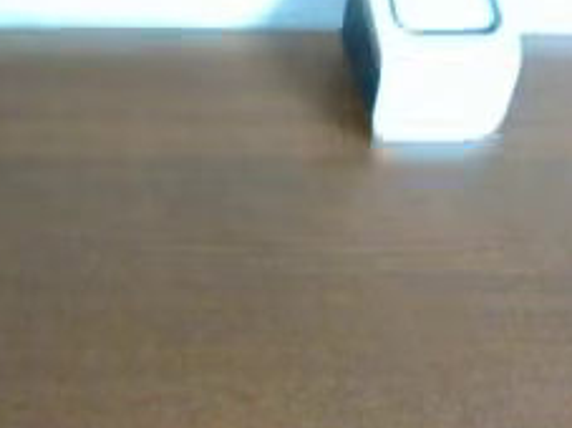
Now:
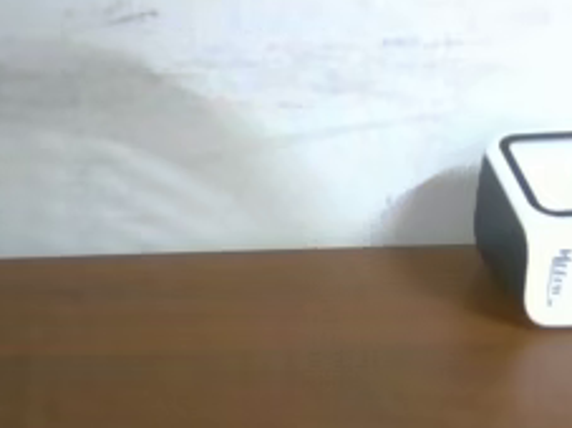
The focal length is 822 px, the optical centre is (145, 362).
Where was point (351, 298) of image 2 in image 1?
[220, 95]
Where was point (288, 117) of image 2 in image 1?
out of view
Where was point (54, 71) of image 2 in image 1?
out of view
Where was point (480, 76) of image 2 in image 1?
out of view
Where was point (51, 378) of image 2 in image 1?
out of view
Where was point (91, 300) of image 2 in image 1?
out of view
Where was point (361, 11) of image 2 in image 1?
out of view
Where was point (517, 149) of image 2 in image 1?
out of view
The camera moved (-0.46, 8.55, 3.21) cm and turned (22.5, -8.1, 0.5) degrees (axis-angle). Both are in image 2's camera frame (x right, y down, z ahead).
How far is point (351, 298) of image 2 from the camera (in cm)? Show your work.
Match in image 1: (220, 95)
Lens distortion: small
Without the rotation = (220, 95) rotated by (-22.5, 8.1, -0.5) degrees = (334, 424)
Disparity in y = 424 - 298 = 126 px
Pixels from centre = 424 - 362 = 62 px
Depth = (focal length * move down - pixels from centre * move ahead) / disparity = (822 * 8.55 - 62 * 3.21) / 126 = (7028.1 - 199.02) / 126 = 6829.08 / 126 = 54.2 cm
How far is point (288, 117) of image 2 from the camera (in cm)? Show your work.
Match in image 1: out of view, so can't triangulate
Depth by eye ≈ 57.9 cm
